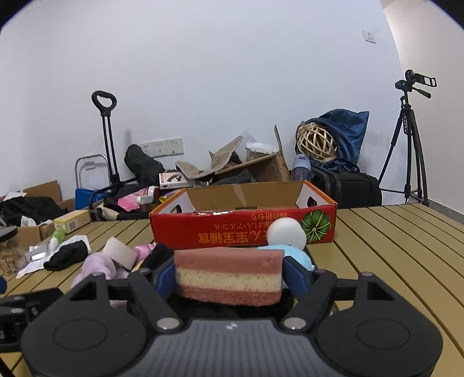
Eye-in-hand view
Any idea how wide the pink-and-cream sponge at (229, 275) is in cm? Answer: 3.2 centimetres
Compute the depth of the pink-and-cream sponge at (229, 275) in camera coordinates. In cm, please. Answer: 11.3 centimetres
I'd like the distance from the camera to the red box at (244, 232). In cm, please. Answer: 36.2 centimetres
